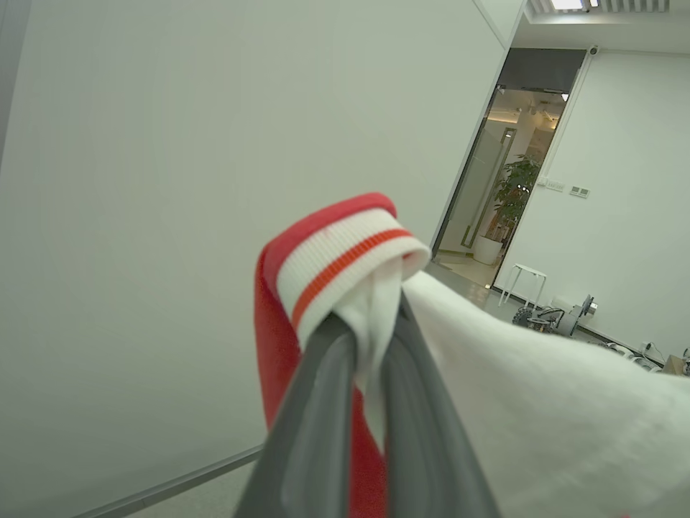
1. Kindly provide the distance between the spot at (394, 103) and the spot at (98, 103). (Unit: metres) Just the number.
0.55
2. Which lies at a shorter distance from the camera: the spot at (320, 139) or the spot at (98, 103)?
spot at (98, 103)
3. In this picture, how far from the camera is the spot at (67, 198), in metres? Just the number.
0.43
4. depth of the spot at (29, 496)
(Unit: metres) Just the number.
0.52
